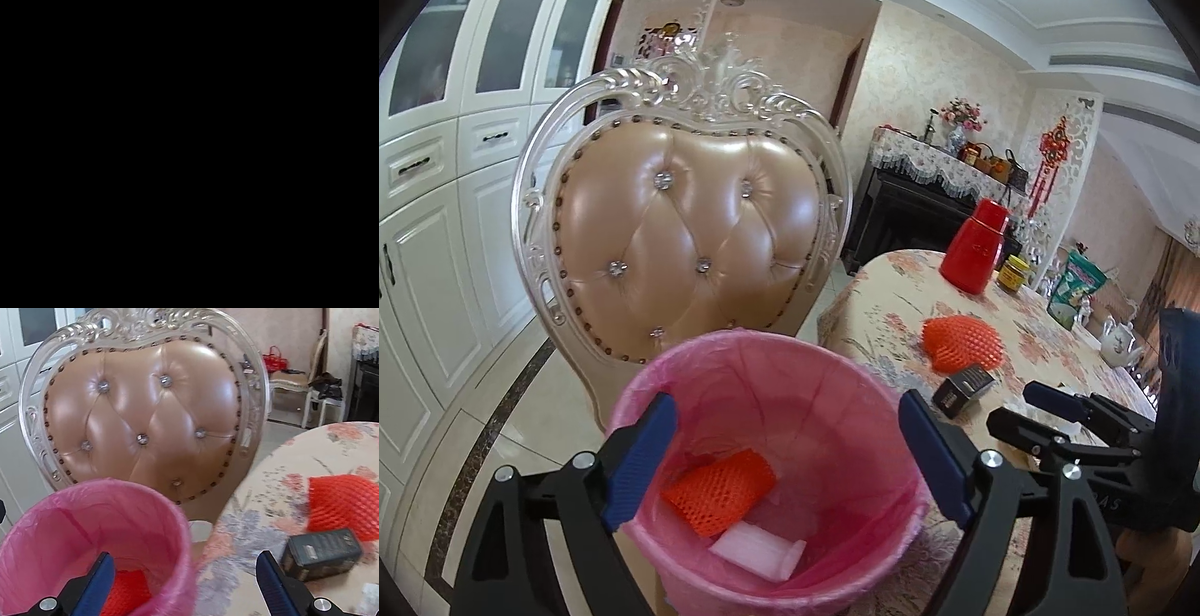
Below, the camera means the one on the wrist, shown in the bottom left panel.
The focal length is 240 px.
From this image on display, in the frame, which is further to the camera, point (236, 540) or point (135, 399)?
point (135, 399)

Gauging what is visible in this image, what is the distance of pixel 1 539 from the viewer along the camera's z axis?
1.020 meters

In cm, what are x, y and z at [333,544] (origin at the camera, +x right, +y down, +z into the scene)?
(15.1, 8.0, 20.9)

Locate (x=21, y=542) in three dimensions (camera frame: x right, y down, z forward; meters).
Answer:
(-0.221, 0.098, 0.250)

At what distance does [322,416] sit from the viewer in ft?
6.889

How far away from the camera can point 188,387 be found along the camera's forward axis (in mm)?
470

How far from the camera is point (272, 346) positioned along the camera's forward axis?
3.430 metres

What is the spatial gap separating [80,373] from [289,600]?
51.0cm

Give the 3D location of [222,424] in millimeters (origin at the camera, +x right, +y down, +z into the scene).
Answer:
(69, -80, 507)

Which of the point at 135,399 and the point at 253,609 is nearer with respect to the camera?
the point at 253,609

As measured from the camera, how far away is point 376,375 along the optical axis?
5.001 feet

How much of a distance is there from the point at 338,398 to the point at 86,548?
237.4 centimetres

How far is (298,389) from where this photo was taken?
236.5 cm

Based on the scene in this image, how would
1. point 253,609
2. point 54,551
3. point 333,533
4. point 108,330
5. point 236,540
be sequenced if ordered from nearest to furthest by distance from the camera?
point 253,609 → point 333,533 → point 236,540 → point 54,551 → point 108,330

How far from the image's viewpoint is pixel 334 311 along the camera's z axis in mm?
1799

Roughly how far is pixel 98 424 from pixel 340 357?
253.2 cm

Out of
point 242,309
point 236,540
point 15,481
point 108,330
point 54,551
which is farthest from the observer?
point 242,309

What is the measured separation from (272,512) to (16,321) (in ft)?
4.609

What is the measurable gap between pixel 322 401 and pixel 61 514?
233.9 cm

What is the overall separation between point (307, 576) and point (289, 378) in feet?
9.023

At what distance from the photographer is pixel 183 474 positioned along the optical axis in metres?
0.543

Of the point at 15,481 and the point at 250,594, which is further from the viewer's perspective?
the point at 15,481

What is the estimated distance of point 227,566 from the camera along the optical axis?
24.3 centimetres
